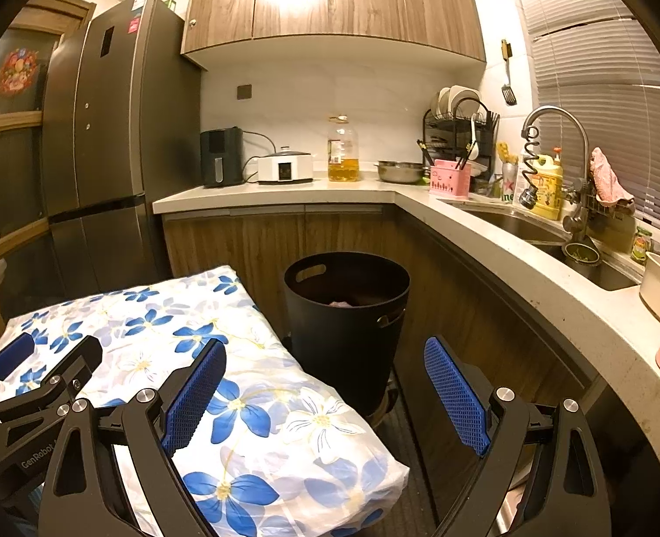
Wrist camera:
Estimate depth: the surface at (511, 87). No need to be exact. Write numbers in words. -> Seventy-eight centimetres
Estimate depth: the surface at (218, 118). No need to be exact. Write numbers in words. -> One hundred twenty-seven centimetres
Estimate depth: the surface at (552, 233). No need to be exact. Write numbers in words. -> Sixty-two centimetres
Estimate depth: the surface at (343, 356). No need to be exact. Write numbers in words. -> Forty centimetres
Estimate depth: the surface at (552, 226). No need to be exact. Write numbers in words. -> Sixty-four centimetres
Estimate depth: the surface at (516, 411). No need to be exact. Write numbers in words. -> Six centimetres
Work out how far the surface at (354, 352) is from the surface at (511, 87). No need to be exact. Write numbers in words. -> One hundred twenty-eight centimetres
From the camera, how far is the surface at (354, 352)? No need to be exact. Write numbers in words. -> Forty centimetres
